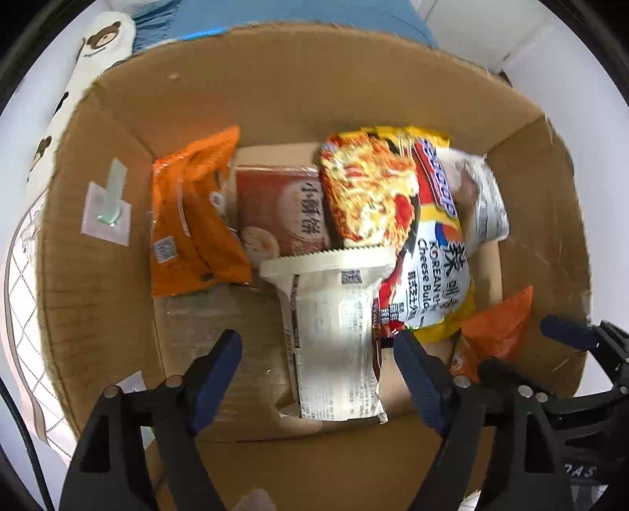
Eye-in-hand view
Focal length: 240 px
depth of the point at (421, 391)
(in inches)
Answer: 3.0
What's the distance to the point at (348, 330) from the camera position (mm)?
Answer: 126
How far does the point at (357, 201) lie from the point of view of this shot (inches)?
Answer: 5.6
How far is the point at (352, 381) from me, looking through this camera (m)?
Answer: 0.127
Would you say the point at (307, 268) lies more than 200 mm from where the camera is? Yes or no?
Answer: no
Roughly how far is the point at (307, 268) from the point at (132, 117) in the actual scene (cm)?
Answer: 16.9
